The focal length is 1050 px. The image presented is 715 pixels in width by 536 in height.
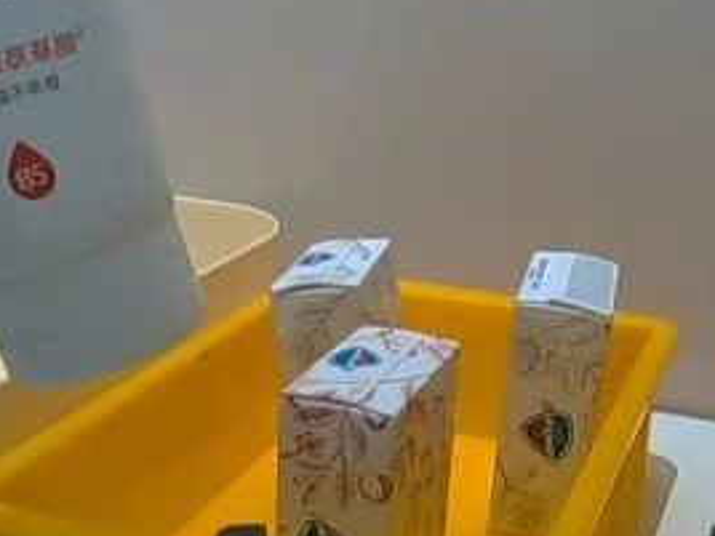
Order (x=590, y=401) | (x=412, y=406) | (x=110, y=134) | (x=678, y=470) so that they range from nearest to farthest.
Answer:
(x=110, y=134) < (x=412, y=406) < (x=590, y=401) < (x=678, y=470)

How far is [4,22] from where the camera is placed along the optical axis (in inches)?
8.56

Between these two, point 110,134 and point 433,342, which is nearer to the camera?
point 110,134

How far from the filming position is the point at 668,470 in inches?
18.22

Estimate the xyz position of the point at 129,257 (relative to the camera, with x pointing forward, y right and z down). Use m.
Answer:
(0.246, -0.052, -0.002)

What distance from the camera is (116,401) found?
369 millimetres

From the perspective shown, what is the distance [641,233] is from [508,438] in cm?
16.2

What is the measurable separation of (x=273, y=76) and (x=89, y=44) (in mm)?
336

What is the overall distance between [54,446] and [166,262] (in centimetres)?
11.3

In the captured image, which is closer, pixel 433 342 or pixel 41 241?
pixel 41 241

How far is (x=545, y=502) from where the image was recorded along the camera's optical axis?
38.9cm

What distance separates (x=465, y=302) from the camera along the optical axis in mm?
468

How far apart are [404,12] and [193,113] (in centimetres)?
13.7

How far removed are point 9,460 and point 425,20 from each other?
0.972ft

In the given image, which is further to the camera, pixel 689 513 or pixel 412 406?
pixel 689 513

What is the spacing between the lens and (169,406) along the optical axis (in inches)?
15.63

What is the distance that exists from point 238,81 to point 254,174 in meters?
0.050

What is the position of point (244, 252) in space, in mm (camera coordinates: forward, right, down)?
(512, -54, -7)

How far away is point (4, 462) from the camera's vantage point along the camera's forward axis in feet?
1.062

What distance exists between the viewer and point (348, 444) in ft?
0.948

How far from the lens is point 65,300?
242 mm

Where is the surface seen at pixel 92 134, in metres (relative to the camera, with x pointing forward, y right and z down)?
(0.231, -0.056, -0.028)

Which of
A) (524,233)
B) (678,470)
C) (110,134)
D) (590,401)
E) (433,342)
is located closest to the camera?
(110,134)
